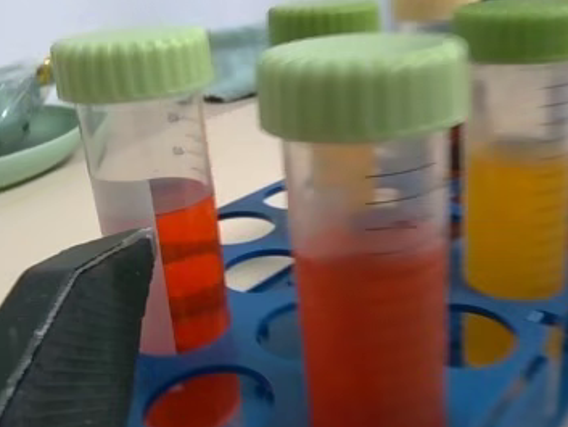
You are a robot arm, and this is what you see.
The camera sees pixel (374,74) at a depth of 3.9 inches.
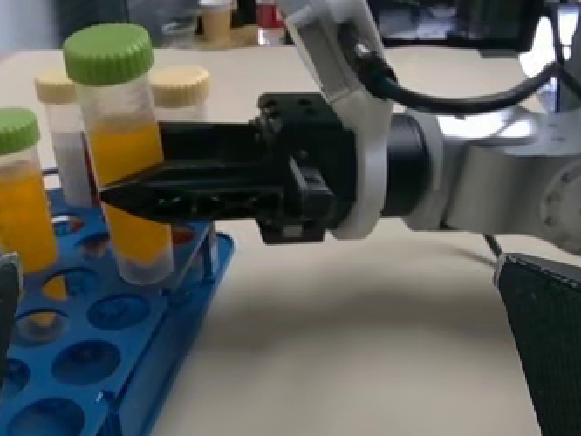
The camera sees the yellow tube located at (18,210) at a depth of 12.3 inches.
